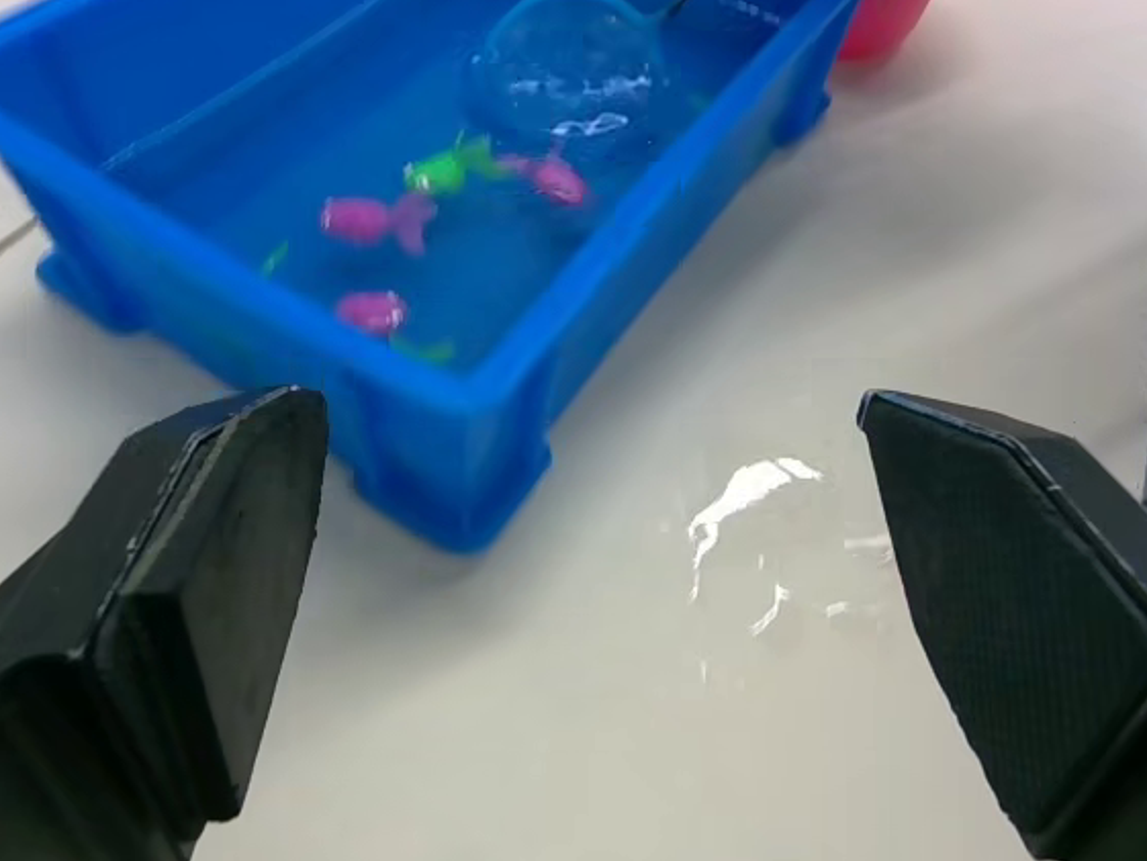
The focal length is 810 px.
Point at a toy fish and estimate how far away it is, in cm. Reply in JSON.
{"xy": [352, 219], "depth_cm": 26.9}
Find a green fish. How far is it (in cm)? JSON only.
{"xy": [442, 174], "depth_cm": 28.7}
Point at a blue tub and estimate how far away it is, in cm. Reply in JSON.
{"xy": [121, 144], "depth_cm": 27.4}
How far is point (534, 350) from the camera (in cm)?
18.0
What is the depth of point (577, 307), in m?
0.19
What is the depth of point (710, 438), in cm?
27.4
